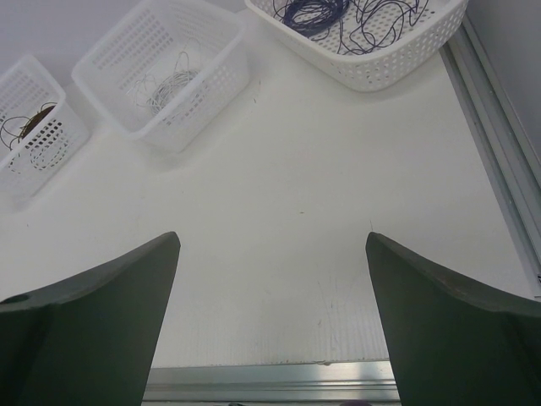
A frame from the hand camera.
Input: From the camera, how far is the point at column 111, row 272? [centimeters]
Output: About 9.7 cm
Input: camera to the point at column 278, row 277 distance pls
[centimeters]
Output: About 40.9 cm
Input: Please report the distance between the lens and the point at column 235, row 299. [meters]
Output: About 0.419 m
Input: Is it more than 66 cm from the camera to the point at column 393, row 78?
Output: No
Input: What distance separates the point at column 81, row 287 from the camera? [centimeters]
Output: About 8.6 cm
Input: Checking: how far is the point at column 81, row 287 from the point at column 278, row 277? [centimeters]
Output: About 33.6 cm
